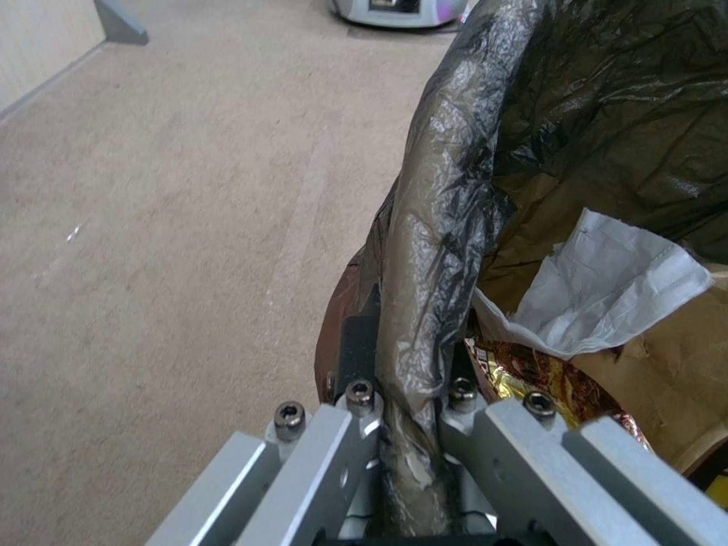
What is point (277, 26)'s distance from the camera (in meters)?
1.22

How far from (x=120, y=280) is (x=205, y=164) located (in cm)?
26.7

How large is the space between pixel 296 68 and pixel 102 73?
532 millimetres

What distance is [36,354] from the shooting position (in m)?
0.53

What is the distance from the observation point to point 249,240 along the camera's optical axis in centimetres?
67.2

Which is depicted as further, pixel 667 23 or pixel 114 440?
pixel 114 440

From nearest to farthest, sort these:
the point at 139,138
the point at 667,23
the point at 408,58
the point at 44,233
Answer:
1. the point at 667,23
2. the point at 44,233
3. the point at 139,138
4. the point at 408,58

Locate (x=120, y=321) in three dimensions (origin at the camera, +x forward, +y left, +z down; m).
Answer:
(0.569, 0.376, 0.050)

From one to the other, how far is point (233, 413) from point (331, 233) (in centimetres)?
30.1

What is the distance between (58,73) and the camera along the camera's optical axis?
95.7cm

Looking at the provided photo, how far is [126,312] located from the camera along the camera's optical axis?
1.892 ft

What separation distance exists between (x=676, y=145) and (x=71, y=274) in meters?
0.78

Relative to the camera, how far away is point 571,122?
0.20 metres

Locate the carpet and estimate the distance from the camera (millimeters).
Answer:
(167, 228), 680 millimeters

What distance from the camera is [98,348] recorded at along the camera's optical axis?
540 mm

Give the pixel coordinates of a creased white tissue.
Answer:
[599,292]

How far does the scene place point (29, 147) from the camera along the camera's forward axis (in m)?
0.80

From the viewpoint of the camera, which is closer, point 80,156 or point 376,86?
point 80,156

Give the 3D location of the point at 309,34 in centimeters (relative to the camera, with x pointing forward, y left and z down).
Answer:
(118.6, 17.4, -58.6)
